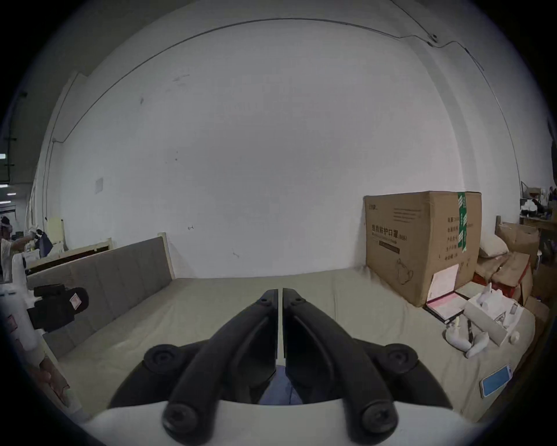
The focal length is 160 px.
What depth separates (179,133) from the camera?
102.8 centimetres

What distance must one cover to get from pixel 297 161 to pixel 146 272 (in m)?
1.26

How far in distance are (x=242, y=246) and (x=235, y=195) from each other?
345 millimetres

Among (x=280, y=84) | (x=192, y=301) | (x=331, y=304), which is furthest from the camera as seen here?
(x=280, y=84)

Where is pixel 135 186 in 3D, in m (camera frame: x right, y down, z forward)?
(-1.272, -0.324, 1.076)

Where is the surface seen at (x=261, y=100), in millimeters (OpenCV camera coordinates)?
(-123, -908, 995)

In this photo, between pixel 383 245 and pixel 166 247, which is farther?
pixel 166 247

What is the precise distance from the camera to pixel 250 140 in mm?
1032

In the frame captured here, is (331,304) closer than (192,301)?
Yes

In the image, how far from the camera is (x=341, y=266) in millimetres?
1105

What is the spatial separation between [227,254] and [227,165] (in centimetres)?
62.0

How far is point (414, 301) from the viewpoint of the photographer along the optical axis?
51.3cm

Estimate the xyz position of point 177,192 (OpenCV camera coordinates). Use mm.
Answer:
(-763, -231, 1080)

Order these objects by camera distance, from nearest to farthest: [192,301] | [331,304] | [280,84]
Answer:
[331,304] < [192,301] < [280,84]

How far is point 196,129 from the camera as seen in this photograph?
1026mm

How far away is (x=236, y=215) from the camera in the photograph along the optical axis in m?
1.09

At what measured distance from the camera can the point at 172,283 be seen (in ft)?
3.35

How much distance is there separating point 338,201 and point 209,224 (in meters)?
0.91

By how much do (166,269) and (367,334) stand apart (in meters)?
1.34

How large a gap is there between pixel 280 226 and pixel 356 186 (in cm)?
59.9

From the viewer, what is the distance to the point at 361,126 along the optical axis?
0.99 metres

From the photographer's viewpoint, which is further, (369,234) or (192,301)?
(369,234)

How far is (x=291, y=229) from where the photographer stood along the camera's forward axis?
1.09 meters
